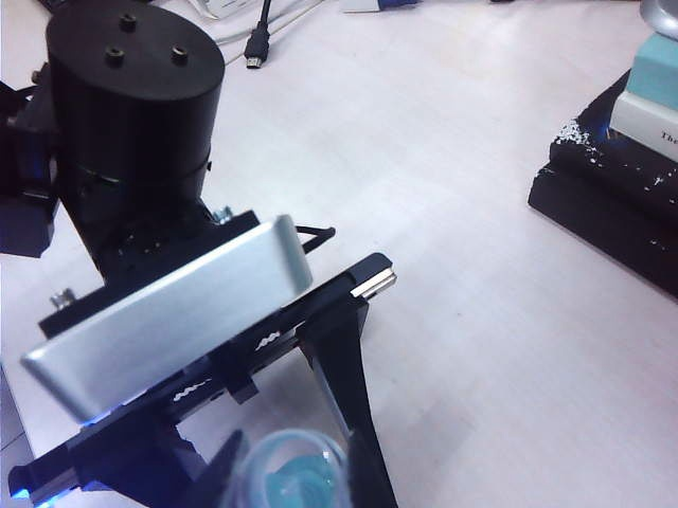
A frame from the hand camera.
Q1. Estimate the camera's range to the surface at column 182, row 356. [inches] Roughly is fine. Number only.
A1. 5

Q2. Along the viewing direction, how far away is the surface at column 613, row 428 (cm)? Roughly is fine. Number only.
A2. 23

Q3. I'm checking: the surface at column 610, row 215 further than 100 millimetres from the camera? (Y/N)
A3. Y.

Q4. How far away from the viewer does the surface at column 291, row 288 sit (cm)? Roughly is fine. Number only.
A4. 12

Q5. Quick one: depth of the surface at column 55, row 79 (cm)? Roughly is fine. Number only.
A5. 15

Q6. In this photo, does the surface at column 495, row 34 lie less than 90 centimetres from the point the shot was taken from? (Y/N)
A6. Y.

